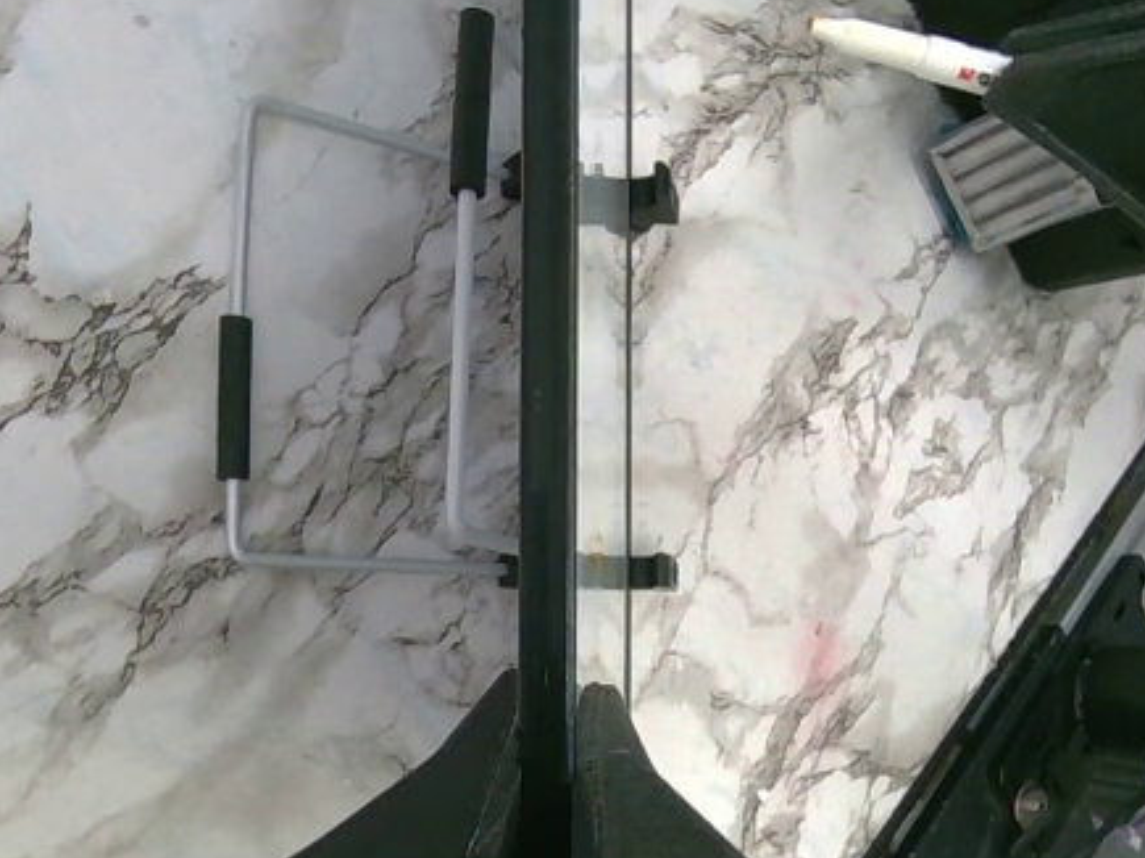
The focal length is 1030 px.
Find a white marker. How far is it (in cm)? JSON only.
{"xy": [941, 61], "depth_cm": 25.4}
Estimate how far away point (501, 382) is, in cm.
39.2
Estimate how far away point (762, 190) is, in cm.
47.5
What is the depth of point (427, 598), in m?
0.374
